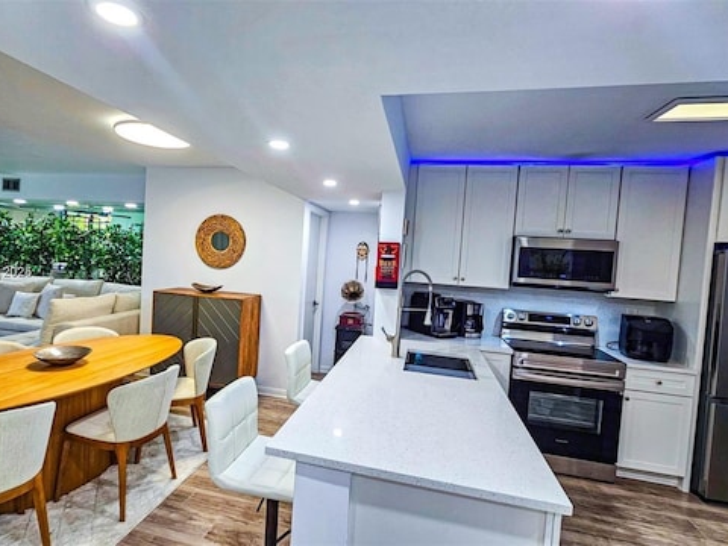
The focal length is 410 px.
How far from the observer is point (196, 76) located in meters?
1.29

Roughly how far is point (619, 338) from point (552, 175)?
1.46m

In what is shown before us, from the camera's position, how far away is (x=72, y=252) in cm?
624

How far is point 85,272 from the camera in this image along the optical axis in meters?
6.27

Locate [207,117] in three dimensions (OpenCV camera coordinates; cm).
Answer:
(-67, -66, 169)

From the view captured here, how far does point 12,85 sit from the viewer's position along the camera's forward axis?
2330 millimetres

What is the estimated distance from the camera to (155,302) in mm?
4123

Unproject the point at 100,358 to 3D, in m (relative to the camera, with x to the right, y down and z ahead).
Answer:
(-1.80, 0.58, 2.65)

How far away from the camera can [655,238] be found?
344cm

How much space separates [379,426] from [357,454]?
240 mm

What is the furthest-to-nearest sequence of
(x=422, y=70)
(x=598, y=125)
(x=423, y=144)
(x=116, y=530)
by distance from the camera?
1. (x=423, y=144)
2. (x=598, y=125)
3. (x=116, y=530)
4. (x=422, y=70)

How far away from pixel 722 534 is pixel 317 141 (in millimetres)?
3325

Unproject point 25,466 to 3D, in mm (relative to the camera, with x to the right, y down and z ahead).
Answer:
(-1530, 872, 1718)

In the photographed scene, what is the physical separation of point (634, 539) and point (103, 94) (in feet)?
11.6

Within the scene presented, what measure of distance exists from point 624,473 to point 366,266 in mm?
3312

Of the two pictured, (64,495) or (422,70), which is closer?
(422,70)

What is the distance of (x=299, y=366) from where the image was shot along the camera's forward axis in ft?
8.60

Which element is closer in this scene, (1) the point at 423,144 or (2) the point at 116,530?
(2) the point at 116,530

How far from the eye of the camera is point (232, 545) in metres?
2.09

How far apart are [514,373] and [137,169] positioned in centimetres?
473

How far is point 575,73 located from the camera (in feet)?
4.16

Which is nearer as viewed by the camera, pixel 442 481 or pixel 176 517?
pixel 442 481

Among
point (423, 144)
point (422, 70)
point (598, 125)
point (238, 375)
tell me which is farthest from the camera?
point (238, 375)
